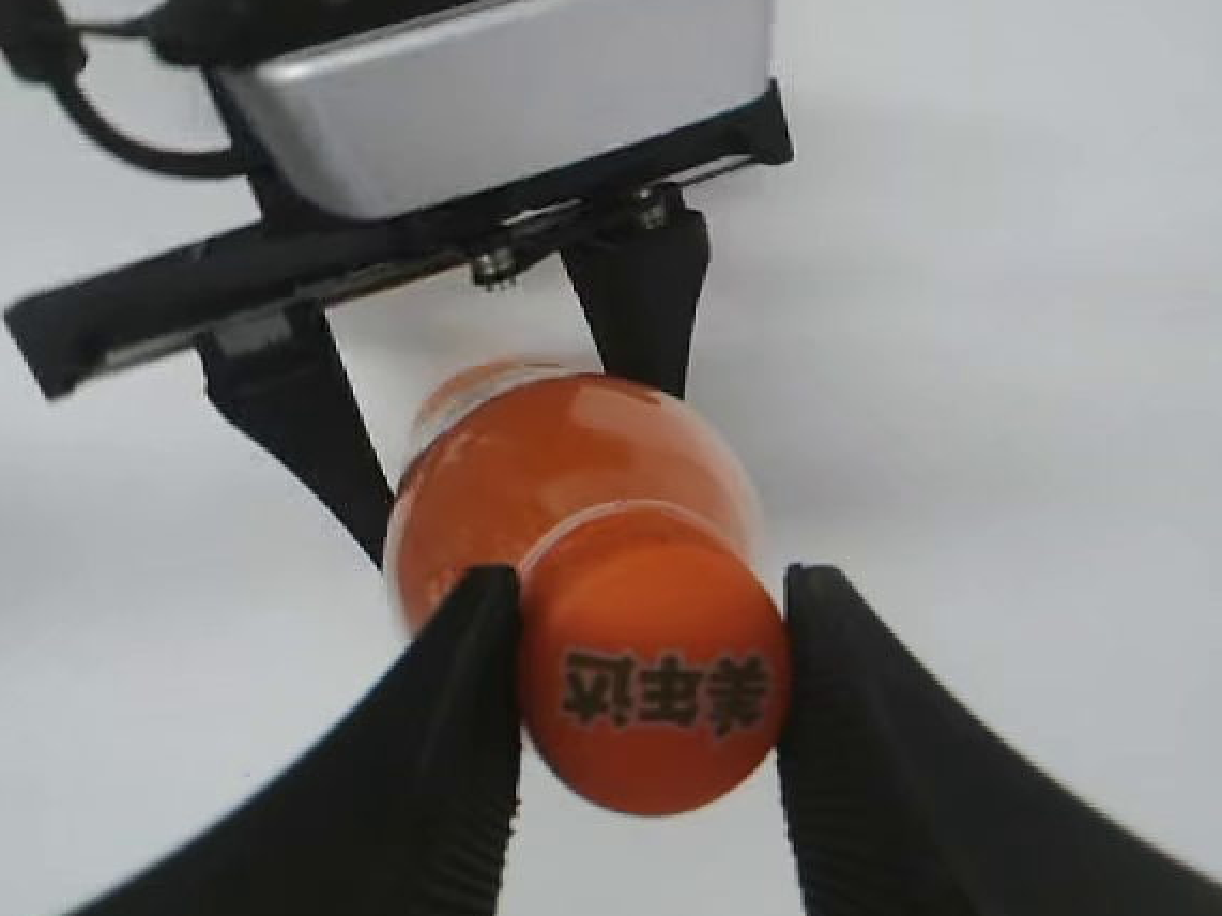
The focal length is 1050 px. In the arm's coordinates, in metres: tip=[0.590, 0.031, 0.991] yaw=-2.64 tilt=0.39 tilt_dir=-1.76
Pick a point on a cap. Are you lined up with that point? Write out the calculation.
Cap: at (651, 681)
Where the gripper would land: (656, 649)
Gap right in the picture ≈ -0.004 m
Gap up in the picture ≈ 0.002 m
Picture right, in the arm's axes = (cos(yaw), sin(yaw)) = (cos(-2.64), sin(-2.64)) = (-0.877, -0.481)
Picture up, in the arm's axes = (-sin(yaw), cos(yaw)) = (0.481, -0.877)
Move = gap right × picture right + gap up × picture up = -0.004 × (-0.877, -0.481) + 0.002 × (0.481, -0.877) = (0.004, 0.000) m
New position = tip + move = (0.590, 0.031) + (0.004, 0.000) = (0.594, 0.031) m
Distance to move = √(0.004² + 0.000²) = 0.004 m
Lined up (within 0.02 m)? 0.004 < 0.02, so yes
